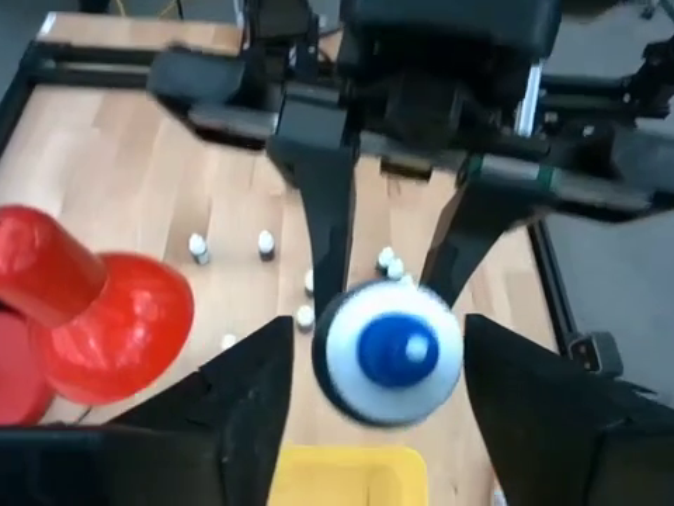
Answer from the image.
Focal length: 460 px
Estimate the distance that separates the spot at <646, 224> and the spot at <311, 222>. [inches] Tell me briefly. Around 75.9 inches, point to point.
I want to know how far the spot at <113, 89> is from the camera. [inches] Tell me briefly. The depth is 27.4 inches.
What is the depth value of the spot at <646, 224>, in inches? Tell me briefly. Its depth is about 66.4 inches.
